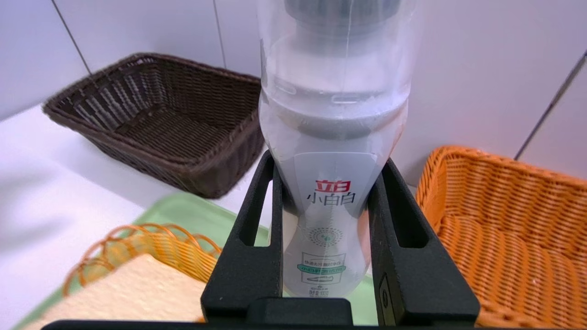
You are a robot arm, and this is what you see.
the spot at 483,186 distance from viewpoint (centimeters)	35
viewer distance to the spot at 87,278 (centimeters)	28
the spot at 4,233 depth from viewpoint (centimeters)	37
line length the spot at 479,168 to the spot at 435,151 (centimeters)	5
